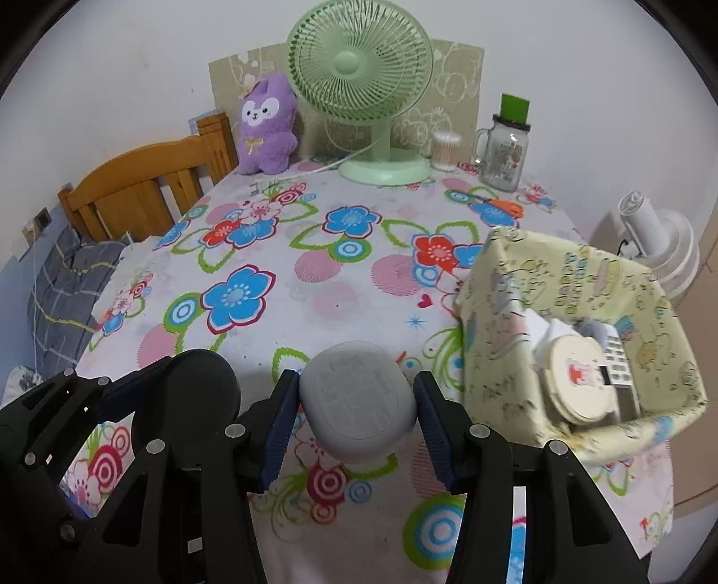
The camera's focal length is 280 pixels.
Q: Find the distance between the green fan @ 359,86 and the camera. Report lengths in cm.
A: Somewhere near 28 cm.
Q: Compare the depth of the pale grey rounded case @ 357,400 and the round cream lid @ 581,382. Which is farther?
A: It's the round cream lid.
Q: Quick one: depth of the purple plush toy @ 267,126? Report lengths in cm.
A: Around 43 cm.
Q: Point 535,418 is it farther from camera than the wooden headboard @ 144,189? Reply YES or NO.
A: NO
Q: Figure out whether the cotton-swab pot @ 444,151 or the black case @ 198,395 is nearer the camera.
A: The black case, it seems.
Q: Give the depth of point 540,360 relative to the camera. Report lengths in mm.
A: Roughly 172 mm.
